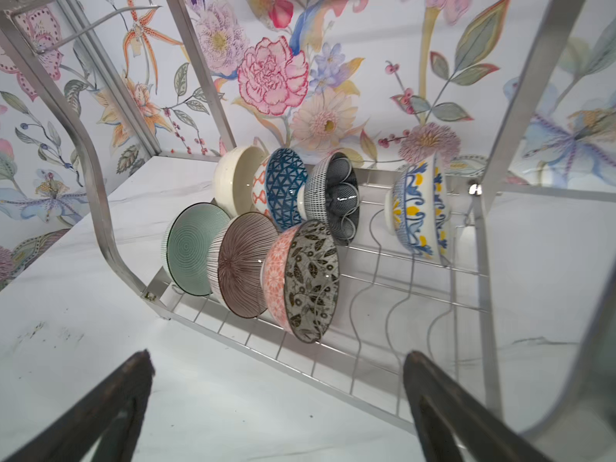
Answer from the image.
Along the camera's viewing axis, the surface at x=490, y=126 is 43.4 centimetres out.
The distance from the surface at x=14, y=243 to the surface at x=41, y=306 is 22.1 centimetres.
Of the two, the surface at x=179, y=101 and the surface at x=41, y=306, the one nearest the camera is the surface at x=41, y=306.
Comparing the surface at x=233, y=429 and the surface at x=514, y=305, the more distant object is the surface at x=514, y=305.
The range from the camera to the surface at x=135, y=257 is 44.5 centimetres.
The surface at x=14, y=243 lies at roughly 48.5 centimetres from the camera.
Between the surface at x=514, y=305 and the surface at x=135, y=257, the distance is 56.1 centimetres.
